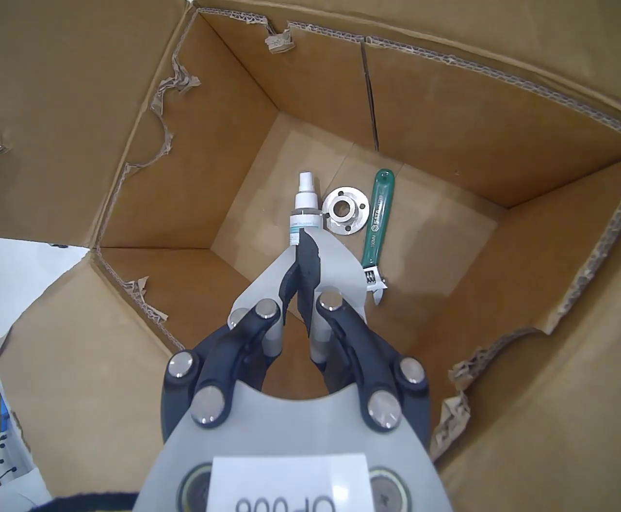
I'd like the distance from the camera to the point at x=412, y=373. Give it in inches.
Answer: It's 2.7 in away.
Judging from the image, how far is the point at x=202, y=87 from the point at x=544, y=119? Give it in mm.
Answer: Estimated: 268 mm.
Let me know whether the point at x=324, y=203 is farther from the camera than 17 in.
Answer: No
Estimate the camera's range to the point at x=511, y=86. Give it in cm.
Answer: The point at x=511, y=86 sits about 10.1 cm away.
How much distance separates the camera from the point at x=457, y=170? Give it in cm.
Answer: Somewhere near 20.2 cm.
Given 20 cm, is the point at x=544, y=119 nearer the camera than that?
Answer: Yes
